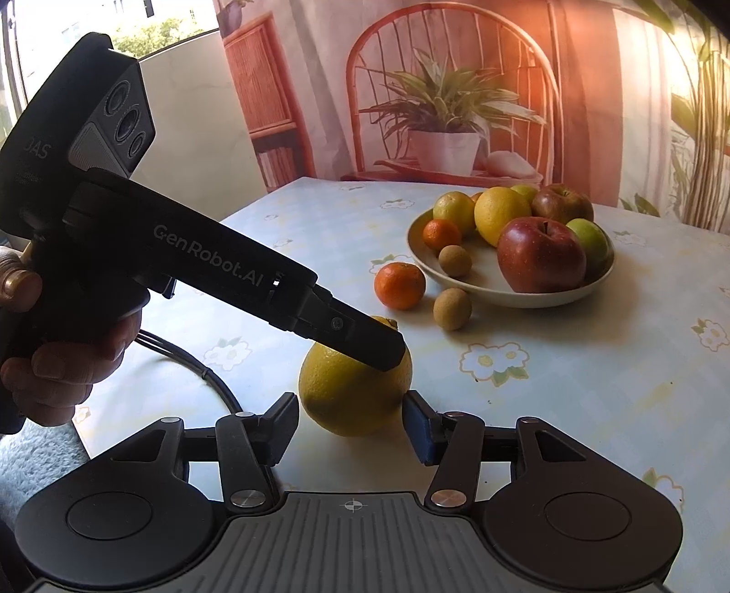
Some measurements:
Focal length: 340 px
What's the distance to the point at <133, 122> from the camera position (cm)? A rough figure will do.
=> 12cm.
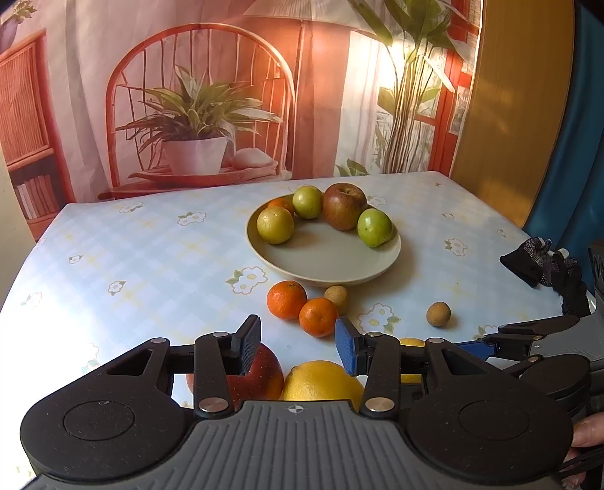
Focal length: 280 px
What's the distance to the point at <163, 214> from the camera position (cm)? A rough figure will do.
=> 42cm.
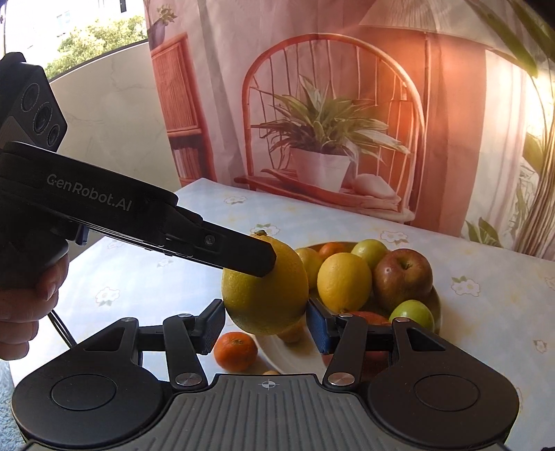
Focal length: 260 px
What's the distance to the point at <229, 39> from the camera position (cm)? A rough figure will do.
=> 45cm.
